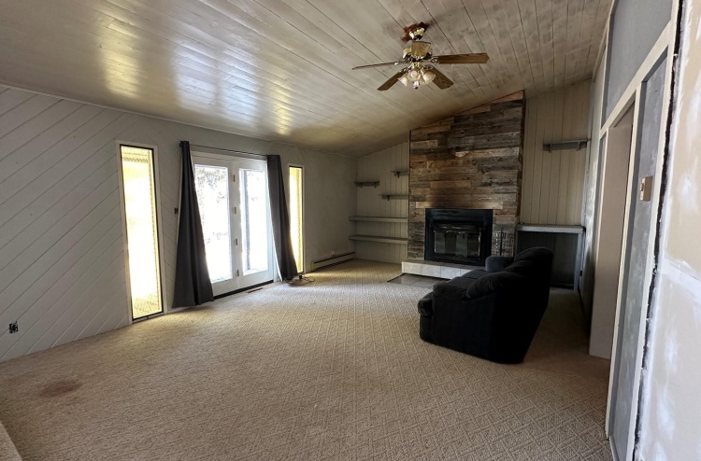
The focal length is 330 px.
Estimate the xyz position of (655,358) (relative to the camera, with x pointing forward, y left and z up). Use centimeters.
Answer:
(114, -101, -43)

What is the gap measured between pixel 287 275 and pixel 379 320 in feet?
7.52

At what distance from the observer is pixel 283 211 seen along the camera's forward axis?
5.61m

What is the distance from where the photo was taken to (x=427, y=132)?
5.96 meters

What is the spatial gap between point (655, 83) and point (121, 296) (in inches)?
185

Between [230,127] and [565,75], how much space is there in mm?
4749

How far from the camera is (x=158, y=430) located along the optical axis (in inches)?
81.4

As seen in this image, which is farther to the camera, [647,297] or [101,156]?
[101,156]

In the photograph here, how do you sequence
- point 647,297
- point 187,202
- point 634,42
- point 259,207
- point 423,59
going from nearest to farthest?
point 647,297 < point 634,42 < point 423,59 < point 187,202 < point 259,207

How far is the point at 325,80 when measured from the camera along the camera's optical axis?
353 centimetres

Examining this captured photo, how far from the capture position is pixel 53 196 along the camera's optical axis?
10.0 feet

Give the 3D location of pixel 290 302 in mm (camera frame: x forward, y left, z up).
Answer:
(4636, 863, -1021)

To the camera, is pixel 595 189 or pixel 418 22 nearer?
pixel 418 22

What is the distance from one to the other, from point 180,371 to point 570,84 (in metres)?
6.46

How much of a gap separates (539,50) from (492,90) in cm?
105

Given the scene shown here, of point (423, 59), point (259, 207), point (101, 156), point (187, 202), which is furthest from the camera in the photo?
point (259, 207)

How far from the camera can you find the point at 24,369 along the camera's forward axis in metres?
2.74

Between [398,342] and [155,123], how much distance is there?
3724 mm

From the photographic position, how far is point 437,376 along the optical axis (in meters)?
2.74

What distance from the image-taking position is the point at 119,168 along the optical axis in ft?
11.6

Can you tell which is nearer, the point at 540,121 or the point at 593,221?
the point at 593,221

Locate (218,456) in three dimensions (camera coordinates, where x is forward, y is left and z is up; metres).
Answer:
(1.87, 0.76, -1.30)

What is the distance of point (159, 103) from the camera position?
135 inches
